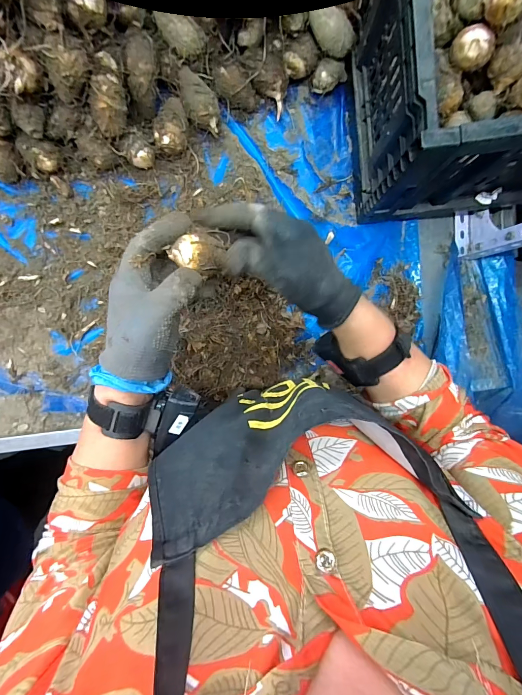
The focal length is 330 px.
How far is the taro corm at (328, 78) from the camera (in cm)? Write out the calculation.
Endpoints: (325, 57), (325, 94)
Actual size ≈ 5.2 cm
Apparent size = 94 − 57 = 37 px
Distance from the camera = focal length × actual size ÷ apparent size = 330 × 5.2 ÷ 37 = 46.4 cm
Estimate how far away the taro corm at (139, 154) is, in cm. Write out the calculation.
Endpoints: (139, 135), (139, 169)
Actual size ≈ 4.6 cm
Apparent size = 169 − 135 = 34 px
Distance from the camera = focal length × actual size ÷ apparent size = 330 × 4.6 ÷ 34 = 44.6 cm
